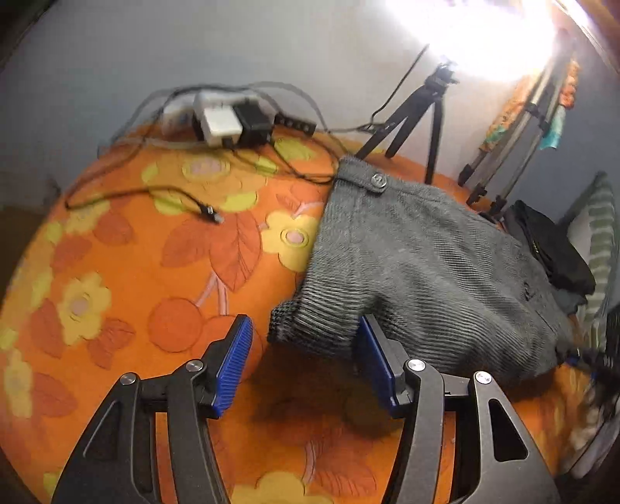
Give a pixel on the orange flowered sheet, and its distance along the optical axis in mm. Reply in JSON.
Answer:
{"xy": [116, 271], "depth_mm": 158}

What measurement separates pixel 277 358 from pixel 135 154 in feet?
1.082

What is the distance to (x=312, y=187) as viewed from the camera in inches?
10.85

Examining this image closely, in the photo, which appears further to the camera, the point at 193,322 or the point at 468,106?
the point at 468,106

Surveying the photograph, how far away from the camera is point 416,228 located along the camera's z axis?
0.240 meters

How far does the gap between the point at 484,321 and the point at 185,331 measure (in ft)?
0.698

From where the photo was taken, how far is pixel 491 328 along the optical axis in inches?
5.05

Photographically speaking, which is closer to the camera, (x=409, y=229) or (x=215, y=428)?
(x=215, y=428)

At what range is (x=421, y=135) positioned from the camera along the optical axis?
1.233 ft

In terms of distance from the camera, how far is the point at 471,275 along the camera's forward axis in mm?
206

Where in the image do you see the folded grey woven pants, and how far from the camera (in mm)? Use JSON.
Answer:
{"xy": [419, 264], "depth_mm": 180}

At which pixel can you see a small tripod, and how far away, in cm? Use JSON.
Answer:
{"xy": [436, 129], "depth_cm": 26.2}

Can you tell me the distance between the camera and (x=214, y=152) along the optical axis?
0.929 ft

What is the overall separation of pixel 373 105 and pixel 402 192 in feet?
0.661

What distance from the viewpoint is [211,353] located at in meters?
0.084

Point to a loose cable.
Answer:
(152, 189)

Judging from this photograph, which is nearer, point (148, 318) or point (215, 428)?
point (215, 428)

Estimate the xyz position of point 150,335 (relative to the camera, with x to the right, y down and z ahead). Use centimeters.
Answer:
(-11.0, 5.5, 13.8)

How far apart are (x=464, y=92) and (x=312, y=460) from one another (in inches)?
21.44

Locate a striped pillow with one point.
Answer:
(597,240)

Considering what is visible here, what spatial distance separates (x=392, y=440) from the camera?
0.417 ft

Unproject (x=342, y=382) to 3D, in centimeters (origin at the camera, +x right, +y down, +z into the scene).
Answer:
(2.6, 8.6, 14.9)
